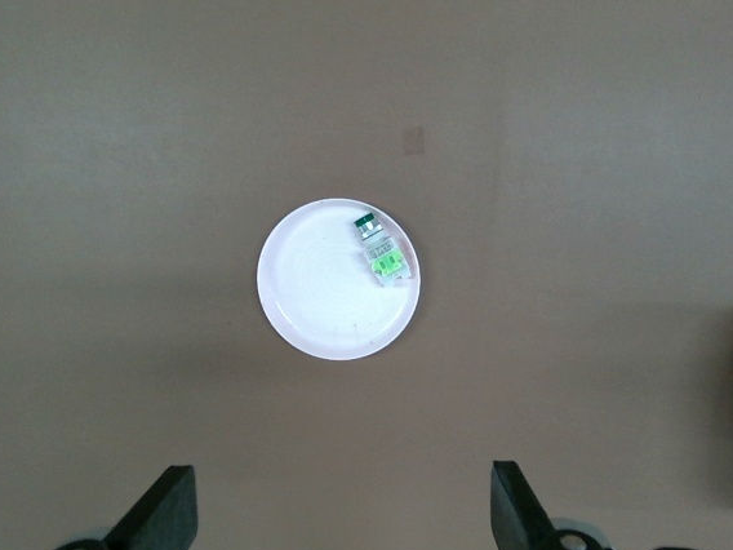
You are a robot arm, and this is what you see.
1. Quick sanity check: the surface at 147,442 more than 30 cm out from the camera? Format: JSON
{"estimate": true}
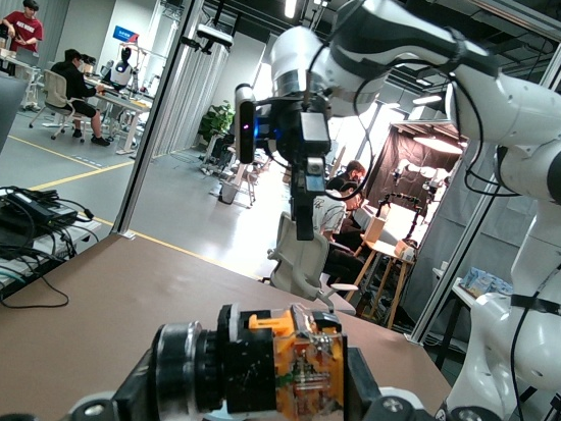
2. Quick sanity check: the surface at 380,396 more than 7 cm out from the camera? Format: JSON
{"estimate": true}
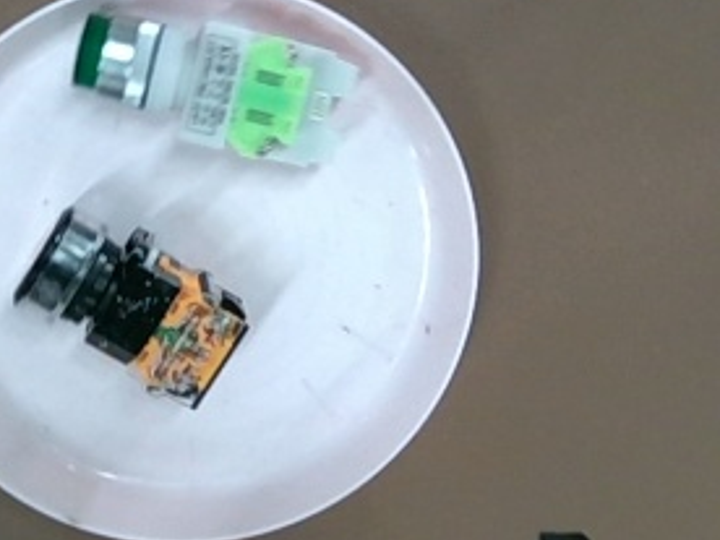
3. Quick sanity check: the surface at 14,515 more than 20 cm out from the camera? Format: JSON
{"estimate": true}
